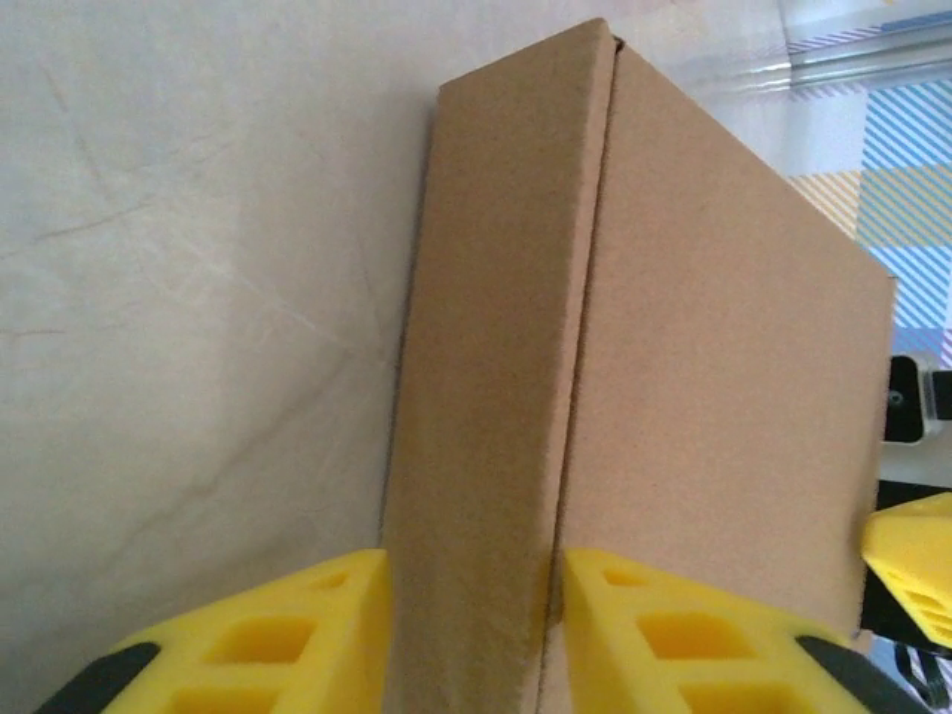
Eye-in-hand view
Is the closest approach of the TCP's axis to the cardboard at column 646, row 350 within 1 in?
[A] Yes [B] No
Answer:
B
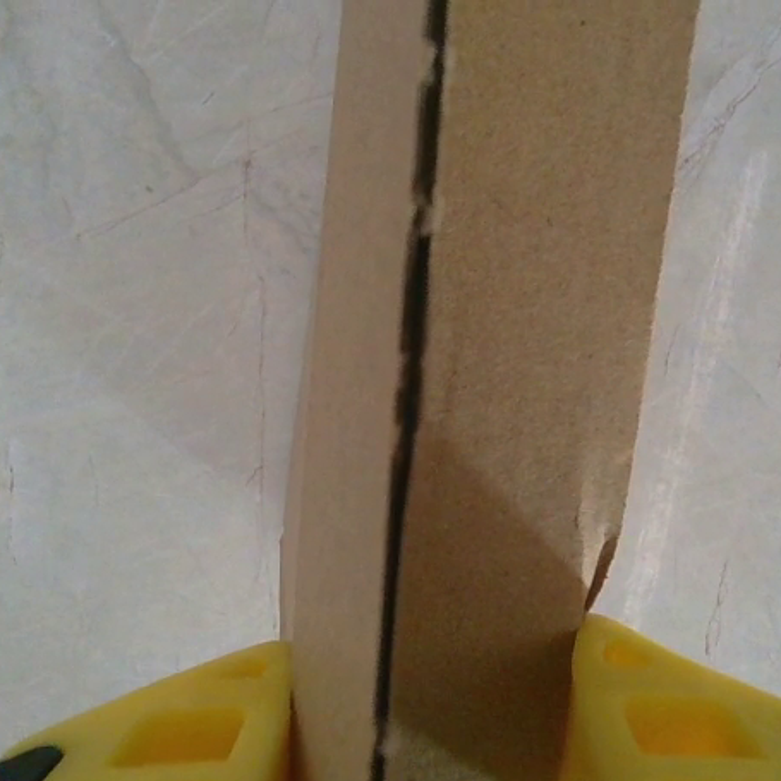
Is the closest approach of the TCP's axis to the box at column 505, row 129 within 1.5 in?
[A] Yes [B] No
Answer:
B
